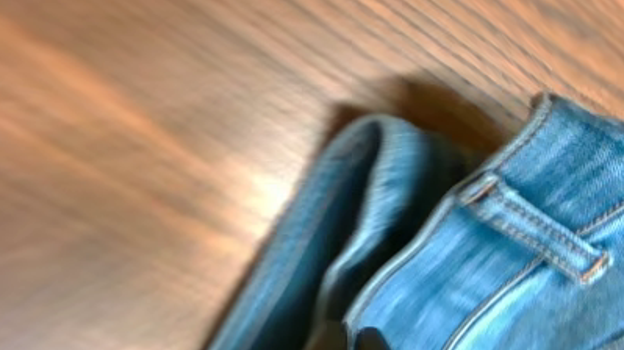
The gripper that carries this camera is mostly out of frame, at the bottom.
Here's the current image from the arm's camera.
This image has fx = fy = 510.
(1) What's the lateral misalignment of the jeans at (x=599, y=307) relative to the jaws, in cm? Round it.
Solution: Roughly 8cm to the right for the jeans at (x=599, y=307).
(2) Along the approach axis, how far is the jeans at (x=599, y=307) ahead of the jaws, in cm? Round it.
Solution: 5cm or so.
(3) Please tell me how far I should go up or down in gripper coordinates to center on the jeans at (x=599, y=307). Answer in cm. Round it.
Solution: The TCP, moving up or down in the end effector's frame to center on the jeans at (x=599, y=307), needs to go 4cm down.
